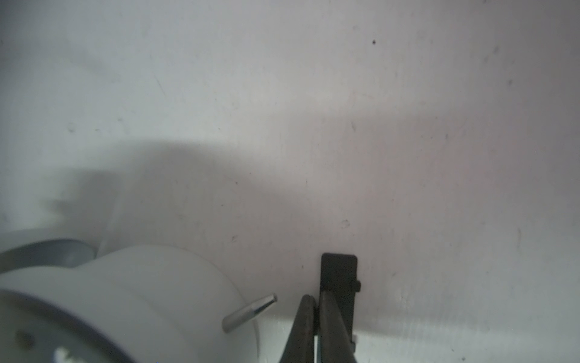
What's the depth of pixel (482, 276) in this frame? around 3.5 inches
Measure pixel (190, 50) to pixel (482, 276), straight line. around 6.4 inches
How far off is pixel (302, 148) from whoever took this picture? around 3.6 inches
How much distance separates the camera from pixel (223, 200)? around 3.9 inches
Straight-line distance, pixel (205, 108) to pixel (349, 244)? around 3.6 inches
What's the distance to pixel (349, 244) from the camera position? around 3.7 inches
